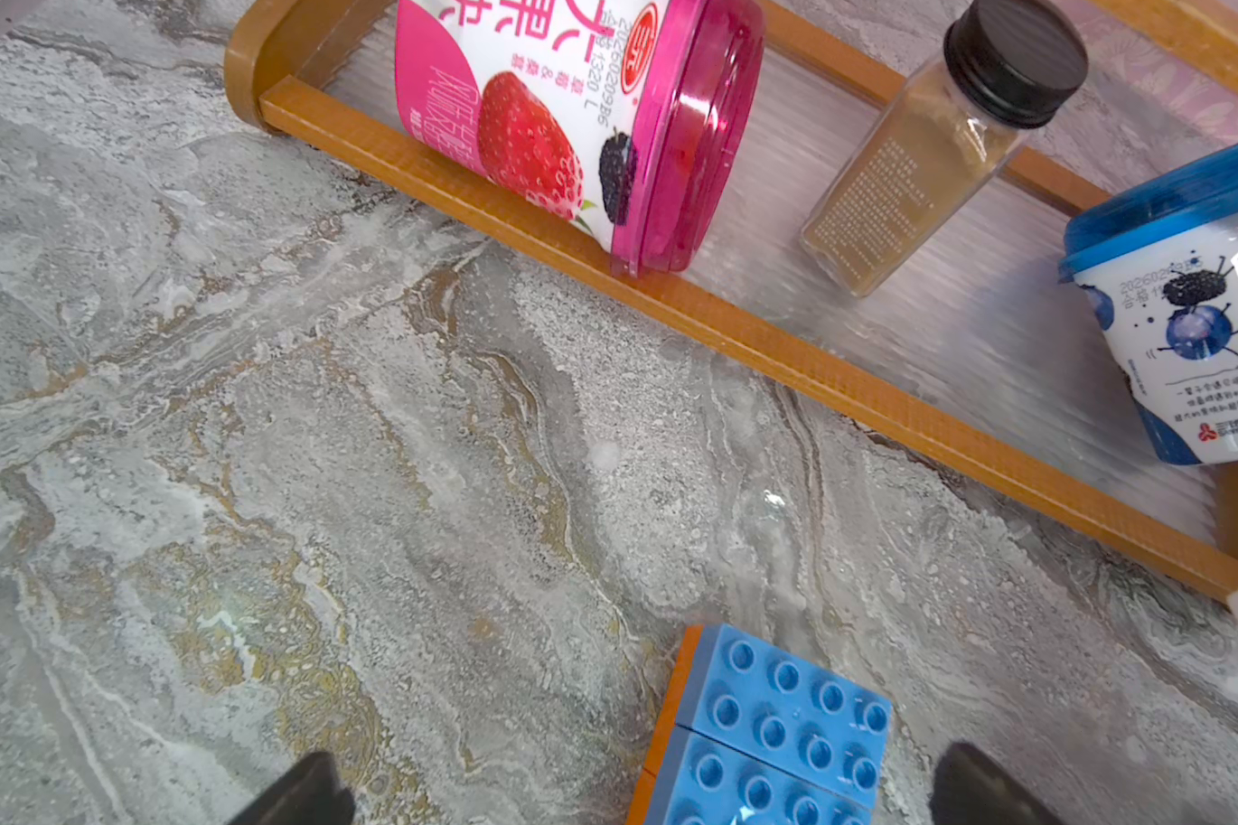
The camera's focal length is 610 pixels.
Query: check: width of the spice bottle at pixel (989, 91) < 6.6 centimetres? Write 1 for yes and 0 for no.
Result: 1
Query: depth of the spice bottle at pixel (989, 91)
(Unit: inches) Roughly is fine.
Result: 7 inches.
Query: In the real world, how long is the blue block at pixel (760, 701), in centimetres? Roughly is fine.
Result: 7 centimetres.
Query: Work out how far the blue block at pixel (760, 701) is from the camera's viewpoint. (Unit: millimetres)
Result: 190 millimetres.
